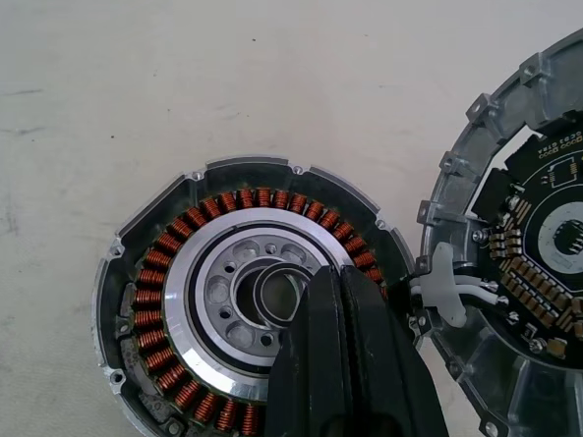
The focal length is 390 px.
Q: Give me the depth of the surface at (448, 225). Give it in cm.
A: The surface at (448, 225) sits about 10.9 centimetres away.
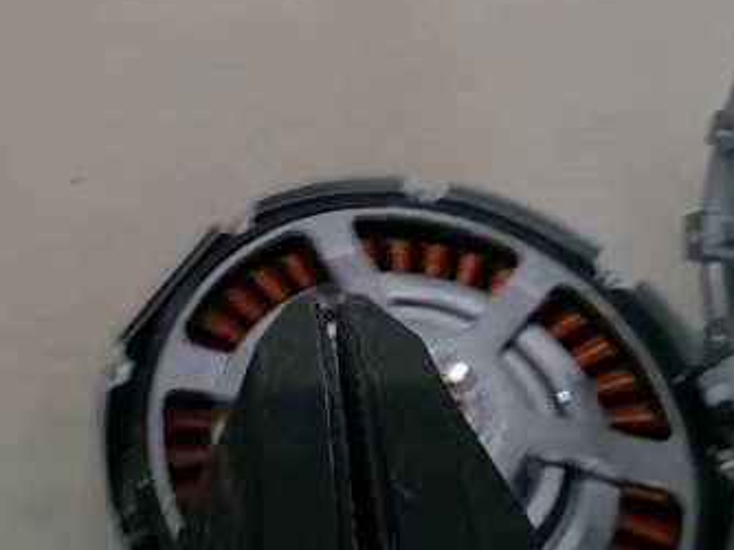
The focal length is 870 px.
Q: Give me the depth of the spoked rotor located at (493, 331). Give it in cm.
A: The spoked rotor located at (493, 331) sits about 13.9 centimetres away.
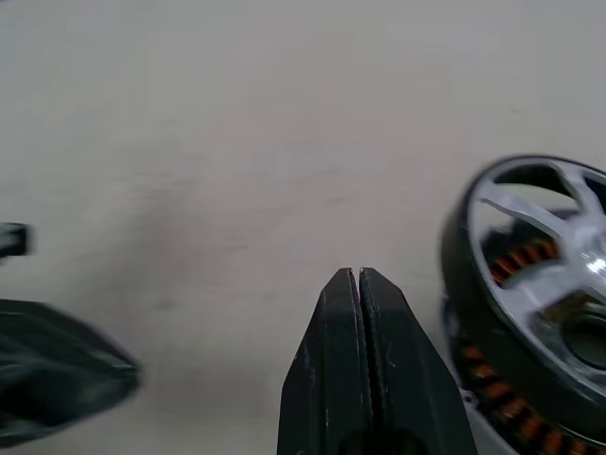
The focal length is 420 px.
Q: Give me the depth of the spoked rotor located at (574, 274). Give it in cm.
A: The spoked rotor located at (574, 274) sits about 11.4 centimetres away.
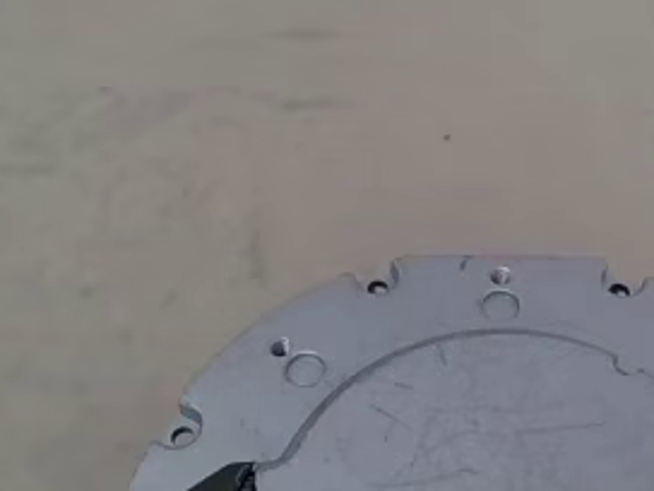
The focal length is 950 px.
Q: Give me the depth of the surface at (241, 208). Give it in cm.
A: The surface at (241, 208) sits about 18.2 centimetres away.
